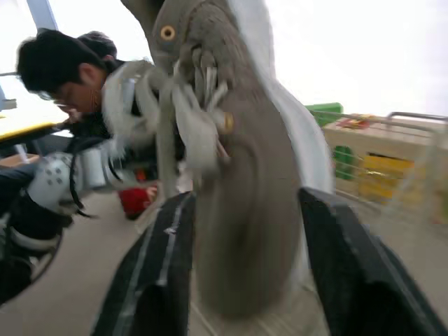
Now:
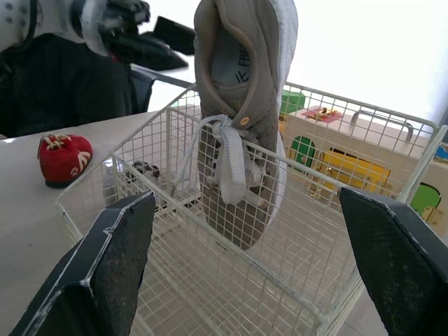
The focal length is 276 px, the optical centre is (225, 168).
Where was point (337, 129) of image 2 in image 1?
[373, 135]
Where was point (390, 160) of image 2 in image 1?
[429, 157]
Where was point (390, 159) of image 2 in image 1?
[430, 157]
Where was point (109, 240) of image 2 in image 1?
on the gripper
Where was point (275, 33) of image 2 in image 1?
moved
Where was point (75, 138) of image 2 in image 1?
hidden
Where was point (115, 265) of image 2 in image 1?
on the gripper
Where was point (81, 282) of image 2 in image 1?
on the gripper
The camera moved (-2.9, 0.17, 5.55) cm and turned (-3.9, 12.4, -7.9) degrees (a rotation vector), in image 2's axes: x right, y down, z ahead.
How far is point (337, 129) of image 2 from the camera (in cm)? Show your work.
Match in image 1: (373, 135)
Lens distortion: small
Without the rotation = (373, 135) rotated by (3.9, -12.4, 7.9) degrees = (308, 135)
Disparity in x = 308 - 337 = -29 px
Pixels from centre = 308 - 225 = 83 px
Depth = (focal length × move right - pixels from centre × move ahead) / disparity = (276 × (-2.9) - 83 × 5.55) / (-29) = (-800.4 - 460.65) / (-29) = -1261.05 / (-29) = 43.5 cm
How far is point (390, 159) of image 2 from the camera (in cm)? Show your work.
Match in image 1: (430, 157)
Lens distortion: small
Without the rotation = (430, 157) rotated by (3.9, -12.4, 7.9) degrees = (350, 162)
Disparity in x = 350 - 390 = -40 px
Pixels from centre = 350 - 225 = 125 px
Depth = (focal length × move right - pixels from centre × move ahead) / disparity = (276 × (-2.9) - 125 × 5.55) / (-40) = (-800.4 - 693.75) / (-40) = -1494.15 / (-40) = 37.4 cm
